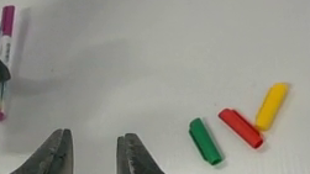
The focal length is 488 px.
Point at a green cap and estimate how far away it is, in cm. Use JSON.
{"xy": [204, 142], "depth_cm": 40.0}
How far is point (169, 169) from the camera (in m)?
0.410
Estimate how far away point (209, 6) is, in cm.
47.8
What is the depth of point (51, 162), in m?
0.116
